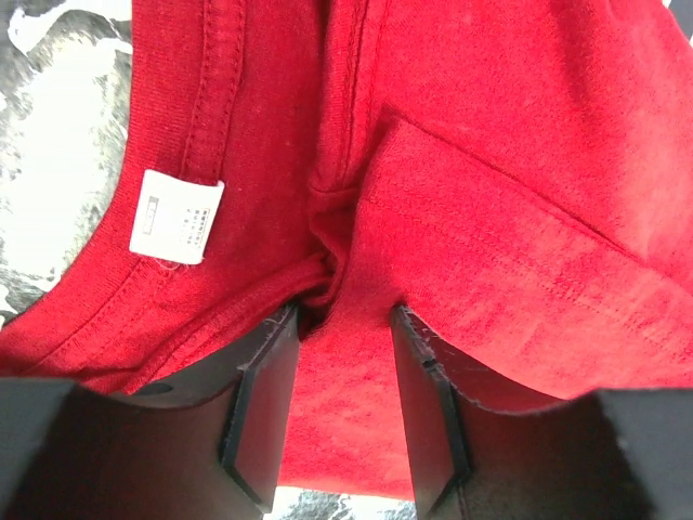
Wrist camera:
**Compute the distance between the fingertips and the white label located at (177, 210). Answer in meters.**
0.065 metres

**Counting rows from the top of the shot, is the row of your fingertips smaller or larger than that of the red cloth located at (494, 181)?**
Larger

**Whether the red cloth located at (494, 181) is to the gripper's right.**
Yes

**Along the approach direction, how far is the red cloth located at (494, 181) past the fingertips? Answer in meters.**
0.037 metres

